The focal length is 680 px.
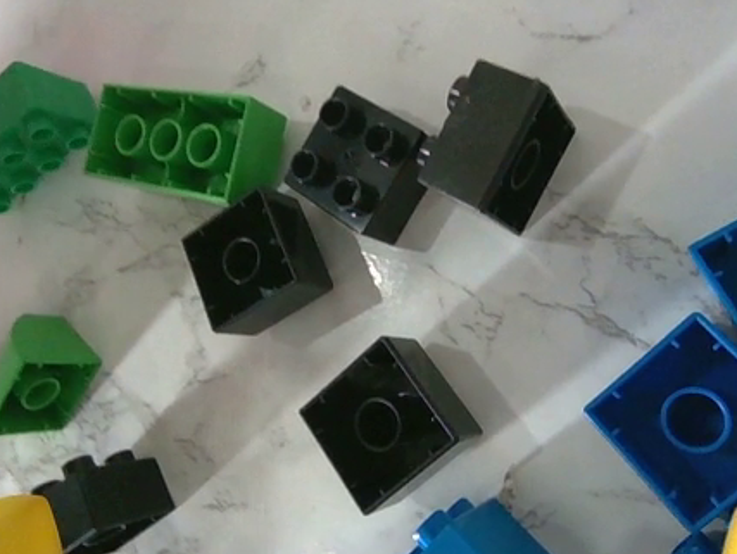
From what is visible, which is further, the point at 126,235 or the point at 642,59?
the point at 126,235

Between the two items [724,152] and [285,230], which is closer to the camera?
[724,152]

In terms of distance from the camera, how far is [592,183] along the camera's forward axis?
17.1cm

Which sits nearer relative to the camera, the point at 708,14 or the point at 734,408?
the point at 734,408

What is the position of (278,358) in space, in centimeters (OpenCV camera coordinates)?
(-2.7, 2.5, 21.0)

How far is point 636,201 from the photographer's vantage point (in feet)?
0.55

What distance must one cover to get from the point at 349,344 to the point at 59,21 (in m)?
0.19

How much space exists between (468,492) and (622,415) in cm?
5.1

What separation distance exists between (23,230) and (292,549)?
16.9cm

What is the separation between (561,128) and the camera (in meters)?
0.17

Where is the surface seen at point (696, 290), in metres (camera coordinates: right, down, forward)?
(0.077, 0.003, 0.157)

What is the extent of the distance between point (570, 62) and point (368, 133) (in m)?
0.06

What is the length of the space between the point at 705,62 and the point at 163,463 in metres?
0.20

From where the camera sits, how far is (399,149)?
176mm

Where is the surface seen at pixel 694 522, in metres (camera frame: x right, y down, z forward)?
(0.065, 0.049, 0.132)

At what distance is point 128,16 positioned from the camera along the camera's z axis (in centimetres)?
26.0

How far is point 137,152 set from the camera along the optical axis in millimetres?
219

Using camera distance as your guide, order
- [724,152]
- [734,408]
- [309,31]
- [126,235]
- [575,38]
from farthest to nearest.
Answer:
1. [126,235]
2. [309,31]
3. [575,38]
4. [724,152]
5. [734,408]

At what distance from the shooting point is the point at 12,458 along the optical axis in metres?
0.26

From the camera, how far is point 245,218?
0.638 feet

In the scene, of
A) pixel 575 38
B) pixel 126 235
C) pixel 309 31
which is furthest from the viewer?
pixel 126 235

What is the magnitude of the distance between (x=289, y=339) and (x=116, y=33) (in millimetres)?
144

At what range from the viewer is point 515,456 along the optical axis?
17.3cm
